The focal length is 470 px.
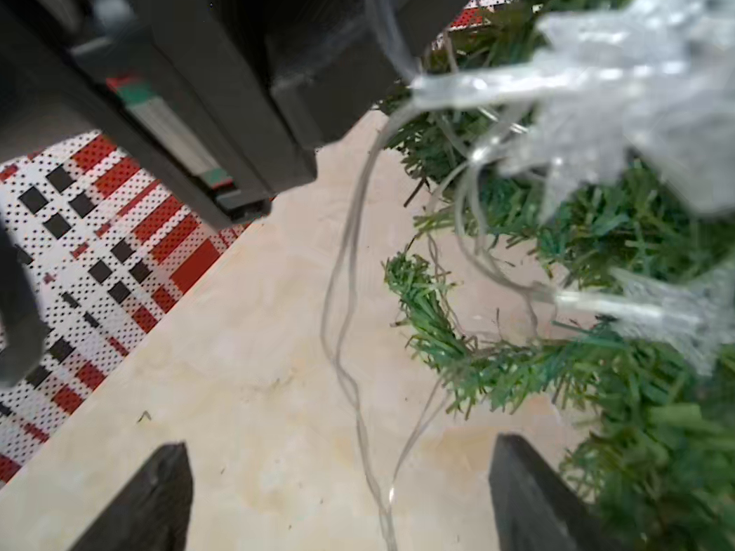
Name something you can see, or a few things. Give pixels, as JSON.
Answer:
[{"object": "thin wire", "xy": [356, 401]}]

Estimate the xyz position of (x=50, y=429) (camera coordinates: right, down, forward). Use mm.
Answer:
(-349, 155, 517)

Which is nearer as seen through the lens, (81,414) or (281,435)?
(281,435)

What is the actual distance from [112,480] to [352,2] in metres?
0.449

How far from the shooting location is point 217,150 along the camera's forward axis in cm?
7.9

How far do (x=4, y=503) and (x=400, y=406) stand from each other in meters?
0.376

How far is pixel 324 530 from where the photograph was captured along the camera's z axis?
33.2 cm

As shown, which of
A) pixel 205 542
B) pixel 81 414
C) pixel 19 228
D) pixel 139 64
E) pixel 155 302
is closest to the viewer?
pixel 139 64

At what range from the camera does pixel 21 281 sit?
0.077 metres

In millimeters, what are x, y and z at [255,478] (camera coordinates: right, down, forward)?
(-86, 139, 370)

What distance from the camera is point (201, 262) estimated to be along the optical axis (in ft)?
2.026

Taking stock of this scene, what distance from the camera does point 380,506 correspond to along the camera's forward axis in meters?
0.325

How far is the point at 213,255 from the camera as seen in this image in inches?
24.67

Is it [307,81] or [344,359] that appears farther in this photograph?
[344,359]

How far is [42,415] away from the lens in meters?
0.506

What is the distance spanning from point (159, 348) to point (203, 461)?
153mm

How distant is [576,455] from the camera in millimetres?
176

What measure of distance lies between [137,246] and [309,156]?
1.715 ft
